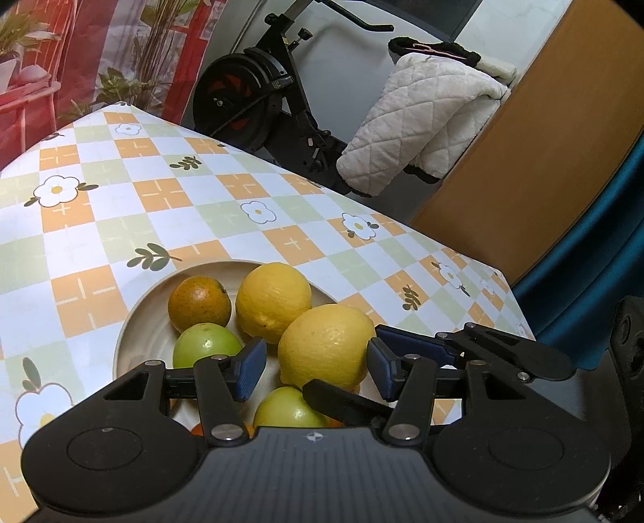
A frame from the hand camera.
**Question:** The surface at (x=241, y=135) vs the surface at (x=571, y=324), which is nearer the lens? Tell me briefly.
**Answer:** Should be the surface at (x=571, y=324).

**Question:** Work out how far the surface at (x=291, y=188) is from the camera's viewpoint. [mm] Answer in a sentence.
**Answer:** The surface at (x=291, y=188) sits about 421mm away.

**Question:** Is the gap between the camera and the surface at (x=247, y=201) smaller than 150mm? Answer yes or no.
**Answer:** no

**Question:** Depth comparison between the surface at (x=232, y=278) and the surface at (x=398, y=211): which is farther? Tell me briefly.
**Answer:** the surface at (x=398, y=211)

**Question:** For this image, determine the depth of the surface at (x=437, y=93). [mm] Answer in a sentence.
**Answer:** It's about 635mm away.

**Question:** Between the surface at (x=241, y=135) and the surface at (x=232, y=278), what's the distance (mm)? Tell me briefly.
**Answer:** About 1098mm.

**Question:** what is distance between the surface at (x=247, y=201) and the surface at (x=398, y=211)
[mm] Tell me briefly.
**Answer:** Close to 910mm.

